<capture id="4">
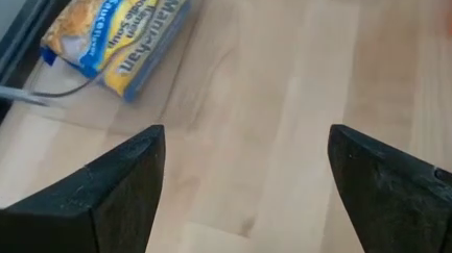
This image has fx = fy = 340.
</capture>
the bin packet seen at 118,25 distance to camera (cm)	29
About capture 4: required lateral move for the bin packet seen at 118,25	left
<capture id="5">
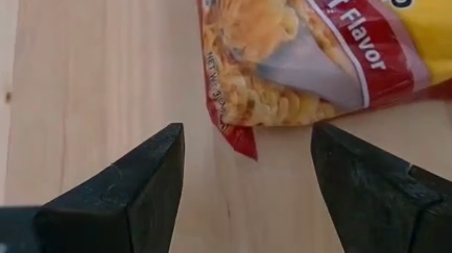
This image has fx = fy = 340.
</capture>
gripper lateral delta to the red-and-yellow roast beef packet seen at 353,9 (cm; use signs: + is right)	+3
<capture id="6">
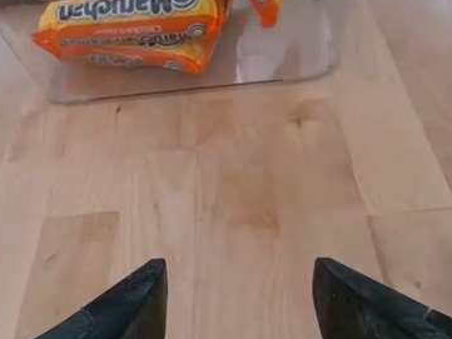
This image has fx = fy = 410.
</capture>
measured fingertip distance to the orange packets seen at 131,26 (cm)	22
